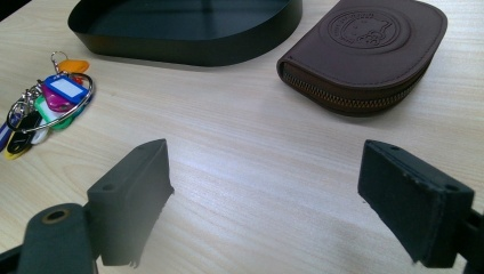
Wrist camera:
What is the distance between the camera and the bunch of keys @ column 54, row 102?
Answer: Its depth is about 0.235 m.
